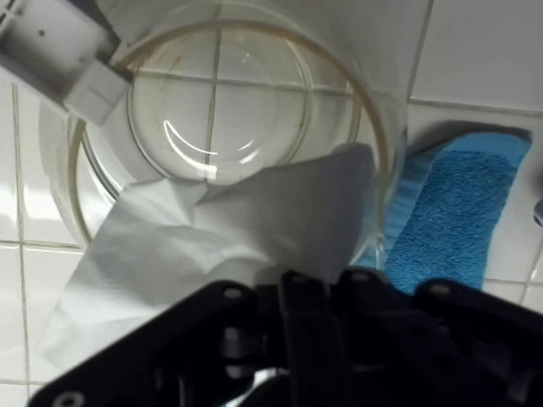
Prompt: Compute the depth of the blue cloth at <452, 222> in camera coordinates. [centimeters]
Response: 32.0 centimetres

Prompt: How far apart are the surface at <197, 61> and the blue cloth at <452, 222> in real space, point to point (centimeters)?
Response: 18.5 centimetres

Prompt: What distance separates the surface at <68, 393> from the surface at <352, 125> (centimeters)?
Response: 23.9 centimetres

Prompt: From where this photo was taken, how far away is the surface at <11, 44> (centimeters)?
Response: 12.9 centimetres

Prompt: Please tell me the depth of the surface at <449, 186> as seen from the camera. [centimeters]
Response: 31.0 centimetres

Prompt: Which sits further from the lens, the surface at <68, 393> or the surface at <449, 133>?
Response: the surface at <449, 133>

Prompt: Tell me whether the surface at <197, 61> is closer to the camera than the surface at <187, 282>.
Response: no

